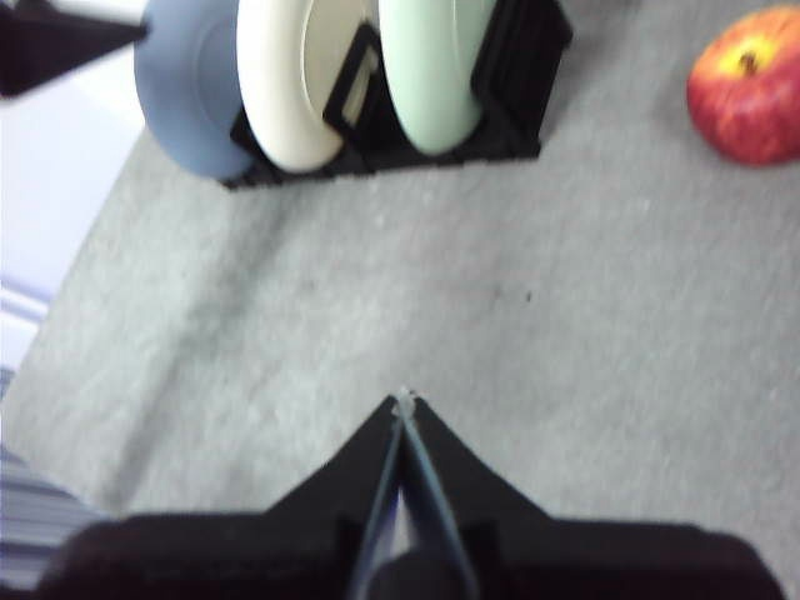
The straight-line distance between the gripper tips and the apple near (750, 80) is 25.6 cm.
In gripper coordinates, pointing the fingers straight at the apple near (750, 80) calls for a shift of 16.7 cm right and 7.2 cm up.
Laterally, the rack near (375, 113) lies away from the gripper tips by 3.1 cm left.
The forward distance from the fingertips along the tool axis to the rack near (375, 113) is 44.1 cm.
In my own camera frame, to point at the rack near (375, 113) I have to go up.
